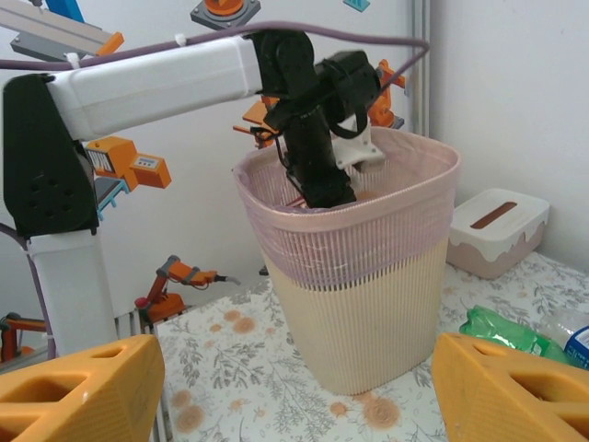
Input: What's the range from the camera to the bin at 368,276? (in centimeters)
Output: Around 38.5 centimeters
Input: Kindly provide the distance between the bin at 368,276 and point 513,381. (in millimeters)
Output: Around 322 millimeters
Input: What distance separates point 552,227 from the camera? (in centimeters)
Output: Around 70.3 centimeters
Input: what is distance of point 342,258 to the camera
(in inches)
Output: Around 14.4 inches
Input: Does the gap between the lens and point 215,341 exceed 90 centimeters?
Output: No
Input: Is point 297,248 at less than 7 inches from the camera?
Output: No
